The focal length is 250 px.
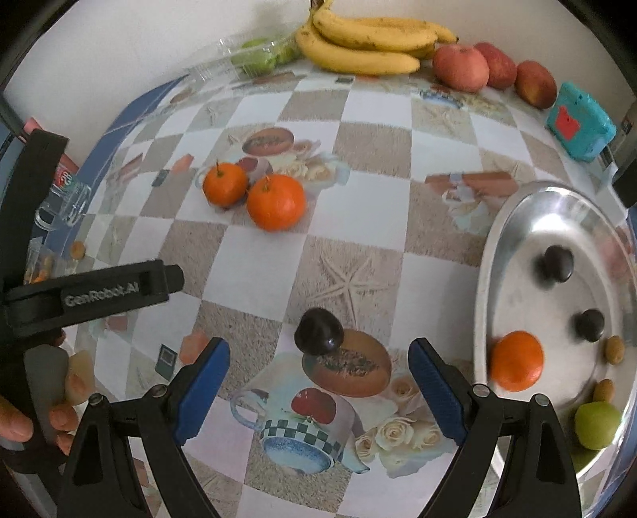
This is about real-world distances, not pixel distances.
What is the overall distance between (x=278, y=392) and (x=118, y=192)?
0.331 meters

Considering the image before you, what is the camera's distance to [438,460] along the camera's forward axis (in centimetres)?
10.6

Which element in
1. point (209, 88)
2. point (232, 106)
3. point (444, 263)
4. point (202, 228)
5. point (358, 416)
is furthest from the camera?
point (209, 88)

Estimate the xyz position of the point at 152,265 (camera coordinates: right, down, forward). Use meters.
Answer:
(-0.075, -0.004, 0.093)

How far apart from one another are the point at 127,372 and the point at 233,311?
0.131 m

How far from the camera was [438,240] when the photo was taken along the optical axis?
0.152 m

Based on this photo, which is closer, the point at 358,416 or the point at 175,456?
the point at 175,456

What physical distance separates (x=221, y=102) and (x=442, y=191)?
0.964 feet

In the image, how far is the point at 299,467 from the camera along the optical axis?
119mm

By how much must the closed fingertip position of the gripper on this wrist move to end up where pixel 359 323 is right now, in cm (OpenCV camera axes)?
(2.5, -0.7, 1.6)

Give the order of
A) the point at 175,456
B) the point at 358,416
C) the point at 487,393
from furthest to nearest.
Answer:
the point at 358,416, the point at 487,393, the point at 175,456

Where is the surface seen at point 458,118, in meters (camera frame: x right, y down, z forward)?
(0.146, -0.160, 0.183)

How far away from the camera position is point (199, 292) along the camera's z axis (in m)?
0.170

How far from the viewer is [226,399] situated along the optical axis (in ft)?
0.460

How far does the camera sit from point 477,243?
14.6 cm

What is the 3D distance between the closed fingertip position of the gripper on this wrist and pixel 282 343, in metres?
0.030

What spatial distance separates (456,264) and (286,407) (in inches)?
5.63

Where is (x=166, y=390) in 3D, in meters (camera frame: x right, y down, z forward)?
(-0.053, 0.041, 0.067)

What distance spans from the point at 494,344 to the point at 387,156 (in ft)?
0.533

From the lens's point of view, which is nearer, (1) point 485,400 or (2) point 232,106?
(1) point 485,400

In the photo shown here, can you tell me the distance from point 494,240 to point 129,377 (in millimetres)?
296

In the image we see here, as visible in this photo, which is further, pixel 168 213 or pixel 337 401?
pixel 168 213

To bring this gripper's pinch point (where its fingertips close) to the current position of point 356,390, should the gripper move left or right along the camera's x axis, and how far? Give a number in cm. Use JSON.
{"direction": "right", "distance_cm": 2.2}

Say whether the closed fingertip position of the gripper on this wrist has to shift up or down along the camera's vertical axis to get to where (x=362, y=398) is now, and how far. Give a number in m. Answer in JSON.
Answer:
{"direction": "down", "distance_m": 0.037}

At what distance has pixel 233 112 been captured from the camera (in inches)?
9.33

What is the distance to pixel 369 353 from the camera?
5.44 inches

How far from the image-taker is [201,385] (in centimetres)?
7.9
